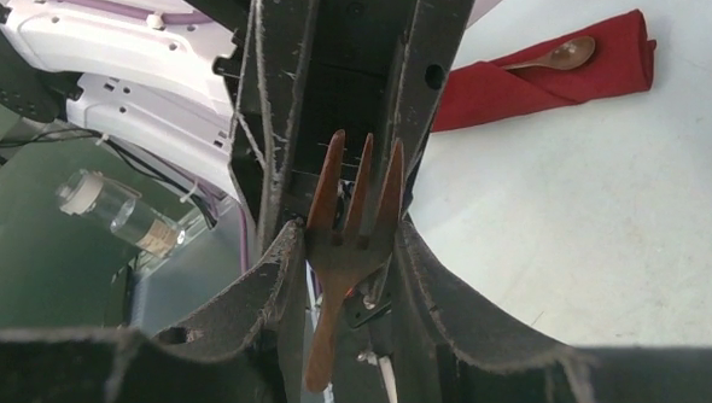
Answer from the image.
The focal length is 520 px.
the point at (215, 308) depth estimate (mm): 87
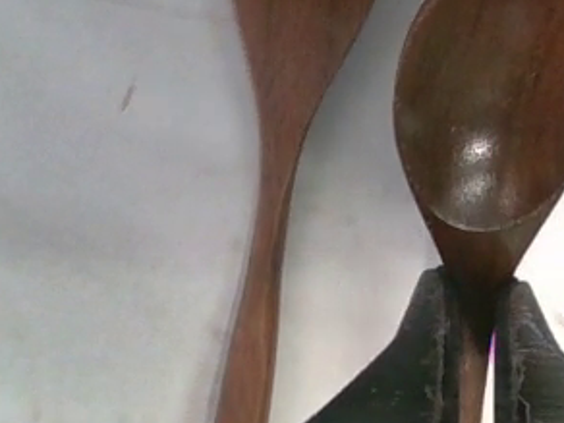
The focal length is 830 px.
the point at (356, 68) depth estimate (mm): 148
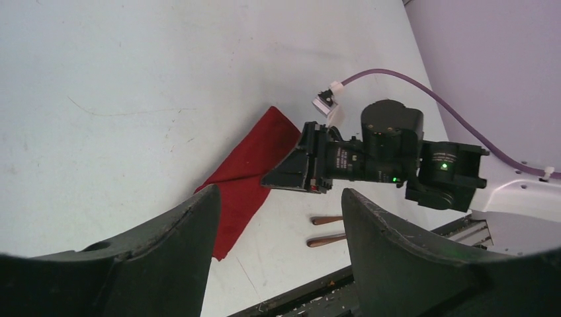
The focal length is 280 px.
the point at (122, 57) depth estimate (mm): 409
